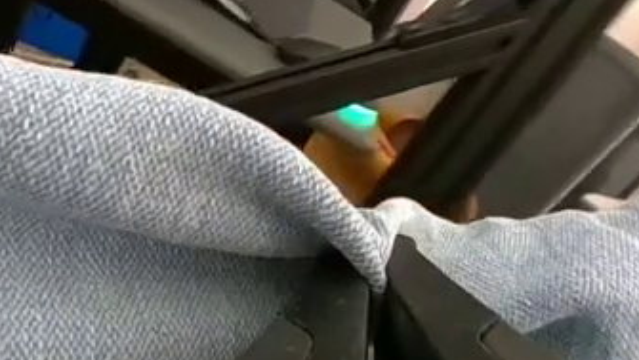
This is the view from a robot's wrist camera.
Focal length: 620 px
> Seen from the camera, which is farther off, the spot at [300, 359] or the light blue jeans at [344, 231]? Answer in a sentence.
Comparing how far the spot at [300, 359] and the light blue jeans at [344, 231] are from the camera, the farther is the light blue jeans at [344, 231].
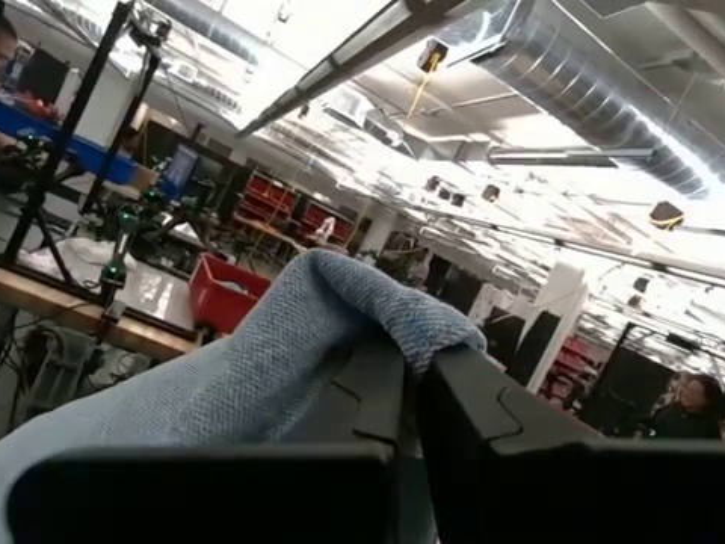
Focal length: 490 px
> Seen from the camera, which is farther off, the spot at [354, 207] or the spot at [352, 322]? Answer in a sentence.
Comparing how far the spot at [354, 207] and the spot at [352, 322] are from the camera, the farther is the spot at [354, 207].
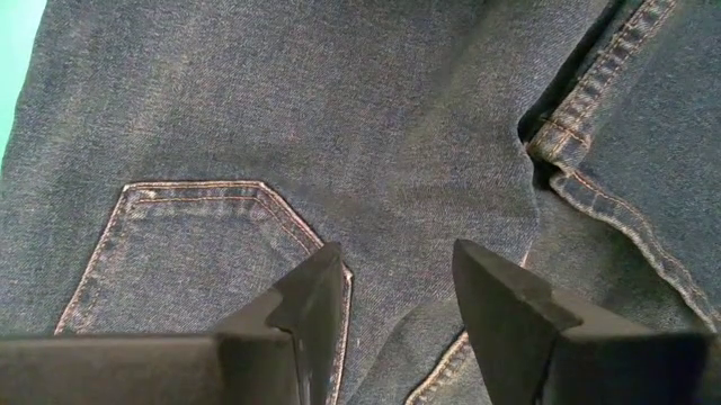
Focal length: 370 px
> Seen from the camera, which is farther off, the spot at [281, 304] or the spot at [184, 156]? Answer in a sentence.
Comparing how far the spot at [281, 304] and the spot at [184, 156] are from the camera, the farther is the spot at [184, 156].
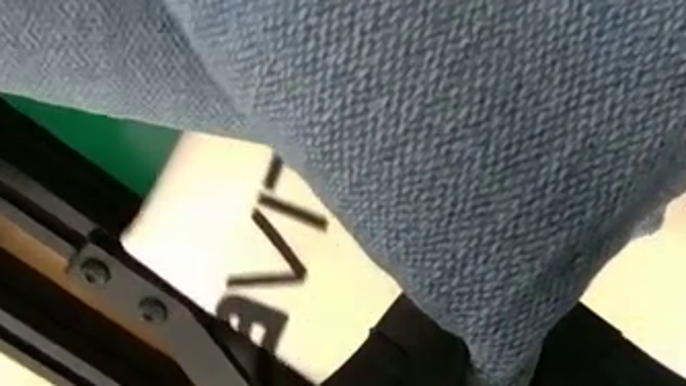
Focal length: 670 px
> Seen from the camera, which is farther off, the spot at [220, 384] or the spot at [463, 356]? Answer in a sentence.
Comparing how far the spot at [220, 384] and the spot at [463, 356] are from the camera, the farther is the spot at [220, 384].
